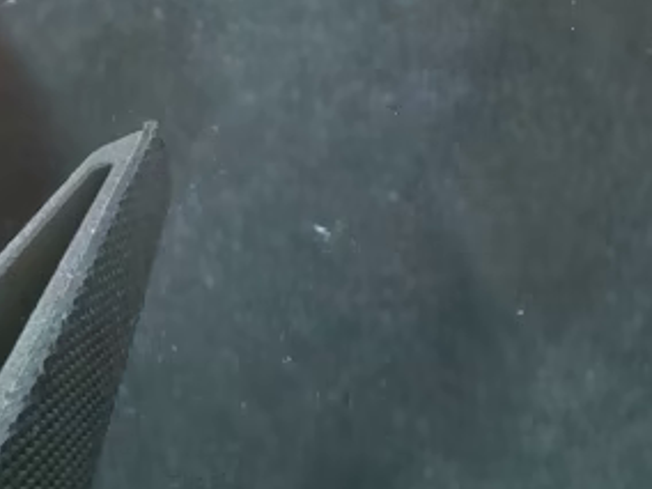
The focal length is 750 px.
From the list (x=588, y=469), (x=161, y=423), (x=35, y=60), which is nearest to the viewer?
(x=588, y=469)

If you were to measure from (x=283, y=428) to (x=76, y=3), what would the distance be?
5.95 inches

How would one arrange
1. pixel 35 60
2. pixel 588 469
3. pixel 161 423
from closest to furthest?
pixel 588 469 → pixel 161 423 → pixel 35 60

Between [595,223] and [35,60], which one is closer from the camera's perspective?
[595,223]

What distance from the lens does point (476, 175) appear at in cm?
21.0

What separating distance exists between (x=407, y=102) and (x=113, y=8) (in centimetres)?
10.2

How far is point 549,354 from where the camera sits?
201mm

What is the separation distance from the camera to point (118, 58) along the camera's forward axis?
9.43 inches

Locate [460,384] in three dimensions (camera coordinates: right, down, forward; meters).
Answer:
(0.037, 0.038, 0.205)

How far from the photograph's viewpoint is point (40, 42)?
246 mm

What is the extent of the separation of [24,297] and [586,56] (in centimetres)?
16.9

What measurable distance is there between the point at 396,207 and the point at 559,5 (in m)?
0.076

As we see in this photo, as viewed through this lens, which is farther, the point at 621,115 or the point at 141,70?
the point at 141,70

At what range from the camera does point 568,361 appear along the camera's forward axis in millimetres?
199

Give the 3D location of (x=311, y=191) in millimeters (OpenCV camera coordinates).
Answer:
(-4, -16, 220)

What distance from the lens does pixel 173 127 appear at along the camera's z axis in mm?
233

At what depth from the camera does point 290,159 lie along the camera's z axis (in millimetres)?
223

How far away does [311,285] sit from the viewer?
0.218 m

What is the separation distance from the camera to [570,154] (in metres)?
0.205

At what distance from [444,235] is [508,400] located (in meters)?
0.048

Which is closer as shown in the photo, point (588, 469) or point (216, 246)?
point (588, 469)

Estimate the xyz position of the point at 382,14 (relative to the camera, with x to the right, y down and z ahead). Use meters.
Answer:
(0.017, -0.070, 0.221)
